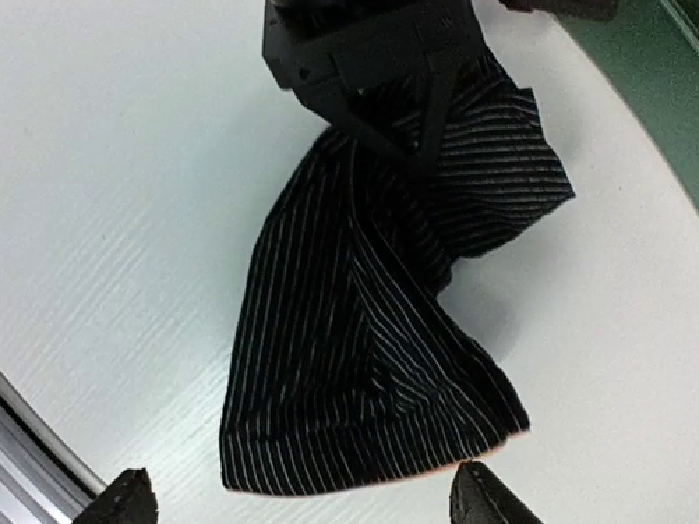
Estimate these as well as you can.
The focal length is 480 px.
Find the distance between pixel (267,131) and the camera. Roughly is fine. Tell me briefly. Maybe 23 centimeters.
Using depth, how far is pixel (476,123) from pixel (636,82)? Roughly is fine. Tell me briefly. Close to 11 centimeters.
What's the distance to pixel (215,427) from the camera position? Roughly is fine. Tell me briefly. It's roughly 23 centimeters from the lens.
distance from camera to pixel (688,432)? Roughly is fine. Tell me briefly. 26 centimeters.
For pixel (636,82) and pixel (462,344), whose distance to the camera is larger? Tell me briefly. Pixel (636,82) is farther.
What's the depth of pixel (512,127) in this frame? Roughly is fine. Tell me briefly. Roughly 21 centimeters from the viewpoint.
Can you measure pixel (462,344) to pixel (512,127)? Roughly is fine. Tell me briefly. I'd say 10 centimeters.
